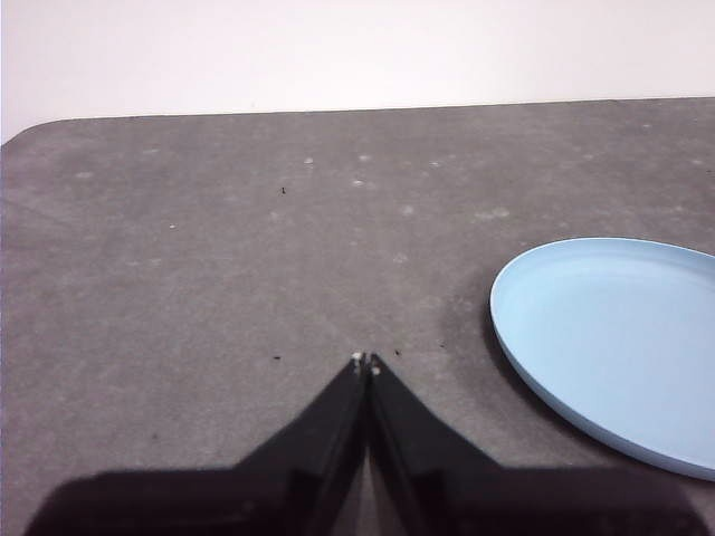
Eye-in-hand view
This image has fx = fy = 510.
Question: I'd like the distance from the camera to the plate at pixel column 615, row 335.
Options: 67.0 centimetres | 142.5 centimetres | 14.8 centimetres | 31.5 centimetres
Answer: 31.5 centimetres

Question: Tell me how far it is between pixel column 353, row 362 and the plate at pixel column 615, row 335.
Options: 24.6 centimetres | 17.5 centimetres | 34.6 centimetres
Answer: 24.6 centimetres

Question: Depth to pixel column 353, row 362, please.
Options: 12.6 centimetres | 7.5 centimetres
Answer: 12.6 centimetres

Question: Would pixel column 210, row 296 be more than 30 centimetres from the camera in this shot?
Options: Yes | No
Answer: Yes

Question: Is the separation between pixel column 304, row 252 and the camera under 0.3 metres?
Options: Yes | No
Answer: No

